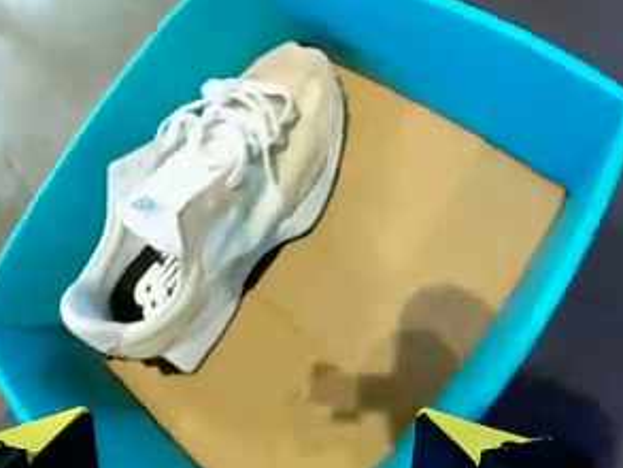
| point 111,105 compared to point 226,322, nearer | point 111,105 |
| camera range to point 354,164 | 36.6 cm |
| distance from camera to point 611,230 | 30.5 cm |
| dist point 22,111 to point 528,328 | 220.9 cm |
